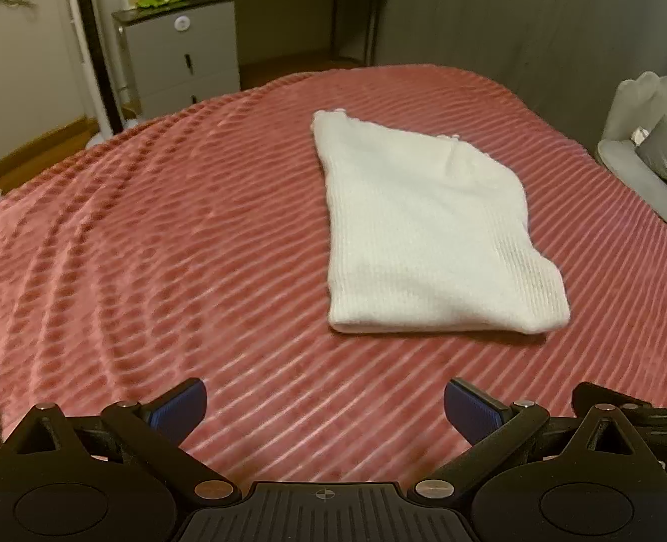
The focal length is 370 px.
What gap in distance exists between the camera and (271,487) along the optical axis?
0.059m

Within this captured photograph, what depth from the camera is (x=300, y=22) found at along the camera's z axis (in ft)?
5.258

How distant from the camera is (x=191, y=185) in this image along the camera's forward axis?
0.371 metres

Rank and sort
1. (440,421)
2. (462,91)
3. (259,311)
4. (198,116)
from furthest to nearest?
(462,91) → (198,116) → (259,311) → (440,421)

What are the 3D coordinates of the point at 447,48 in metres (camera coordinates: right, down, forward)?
(0.466, -0.909, 1.280)

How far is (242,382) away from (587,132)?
1.348 m

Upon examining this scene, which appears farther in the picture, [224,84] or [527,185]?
[224,84]

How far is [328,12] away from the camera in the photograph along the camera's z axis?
5.347 ft

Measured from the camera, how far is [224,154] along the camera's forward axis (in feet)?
1.337

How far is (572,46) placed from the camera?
0.883 metres

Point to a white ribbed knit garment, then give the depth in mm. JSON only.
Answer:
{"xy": [428, 230], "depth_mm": 294}

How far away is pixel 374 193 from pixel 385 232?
45 millimetres

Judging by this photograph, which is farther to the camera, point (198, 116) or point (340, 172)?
point (198, 116)

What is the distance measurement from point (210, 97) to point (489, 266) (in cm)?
134.0

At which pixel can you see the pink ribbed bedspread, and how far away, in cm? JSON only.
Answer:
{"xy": [147, 270], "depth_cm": 28.9}

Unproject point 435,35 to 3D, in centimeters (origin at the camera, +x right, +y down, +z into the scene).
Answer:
(42.5, -98.0, 128.9)

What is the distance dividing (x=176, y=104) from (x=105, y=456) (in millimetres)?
1422

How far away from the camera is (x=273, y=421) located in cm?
23.4

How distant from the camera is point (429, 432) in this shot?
0.237 metres
